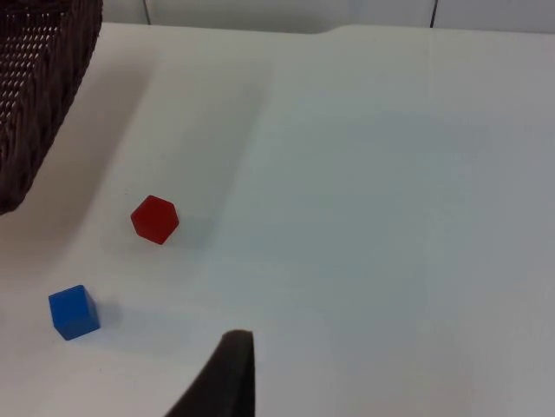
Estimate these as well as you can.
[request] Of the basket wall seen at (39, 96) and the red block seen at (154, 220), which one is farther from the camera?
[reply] The red block
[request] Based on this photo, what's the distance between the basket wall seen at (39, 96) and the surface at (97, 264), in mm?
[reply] Roughly 167 millimeters
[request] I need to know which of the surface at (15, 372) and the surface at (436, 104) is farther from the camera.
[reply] The surface at (436, 104)
